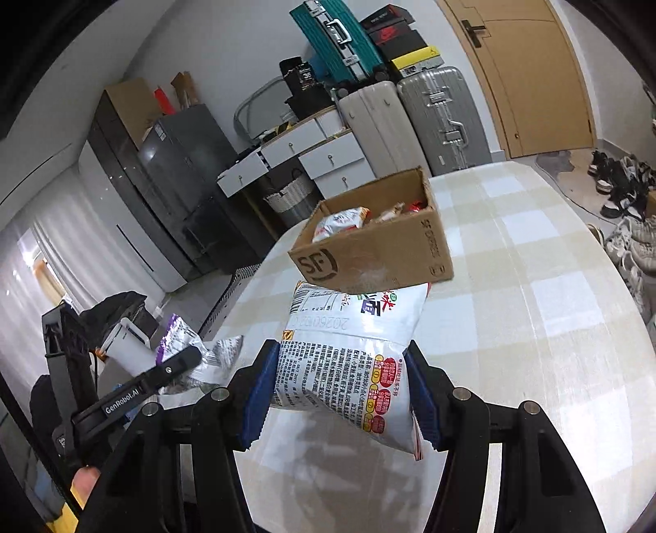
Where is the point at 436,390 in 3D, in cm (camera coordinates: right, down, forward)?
(3.4, 3.7, 7.8)

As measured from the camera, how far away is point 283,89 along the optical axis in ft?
4.880

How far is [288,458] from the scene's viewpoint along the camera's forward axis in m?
0.222

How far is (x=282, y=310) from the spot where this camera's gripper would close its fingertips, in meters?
0.328

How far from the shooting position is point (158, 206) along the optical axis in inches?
78.27

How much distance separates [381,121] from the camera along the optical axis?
3.752ft

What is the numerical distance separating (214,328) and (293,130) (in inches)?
55.93

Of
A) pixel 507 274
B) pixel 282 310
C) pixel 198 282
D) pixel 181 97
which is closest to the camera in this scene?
pixel 507 274

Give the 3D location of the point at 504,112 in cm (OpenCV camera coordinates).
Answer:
(118.1, -122.9, 119.9)

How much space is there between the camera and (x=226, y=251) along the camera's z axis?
2121mm

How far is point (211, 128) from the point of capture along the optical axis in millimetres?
1734

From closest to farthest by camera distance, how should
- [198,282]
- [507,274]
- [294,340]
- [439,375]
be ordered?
[439,375]
[294,340]
[507,274]
[198,282]

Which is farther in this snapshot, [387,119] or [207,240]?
[207,240]

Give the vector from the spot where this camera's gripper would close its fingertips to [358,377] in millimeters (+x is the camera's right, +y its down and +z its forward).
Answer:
(6, 1, -32)

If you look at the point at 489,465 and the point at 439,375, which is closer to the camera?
the point at 439,375

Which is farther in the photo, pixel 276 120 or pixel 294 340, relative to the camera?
pixel 276 120

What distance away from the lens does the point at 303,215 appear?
171.1 cm

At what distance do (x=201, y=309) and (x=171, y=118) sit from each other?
1.711 metres

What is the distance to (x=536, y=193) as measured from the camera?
334 millimetres

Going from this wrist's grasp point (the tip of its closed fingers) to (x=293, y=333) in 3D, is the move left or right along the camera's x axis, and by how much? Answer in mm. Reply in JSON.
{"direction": "left", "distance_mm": 23}

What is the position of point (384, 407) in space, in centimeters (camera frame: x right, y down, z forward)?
(1.8, 5.0, 9.3)

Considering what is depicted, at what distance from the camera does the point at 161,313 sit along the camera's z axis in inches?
111.30

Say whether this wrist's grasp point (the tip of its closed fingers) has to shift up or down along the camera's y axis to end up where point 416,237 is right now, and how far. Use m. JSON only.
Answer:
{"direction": "up", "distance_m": 0.089}

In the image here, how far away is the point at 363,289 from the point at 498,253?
198 mm

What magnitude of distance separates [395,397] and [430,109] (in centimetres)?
144.2

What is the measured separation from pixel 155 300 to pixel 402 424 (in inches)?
150.88

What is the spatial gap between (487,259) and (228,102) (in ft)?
7.787
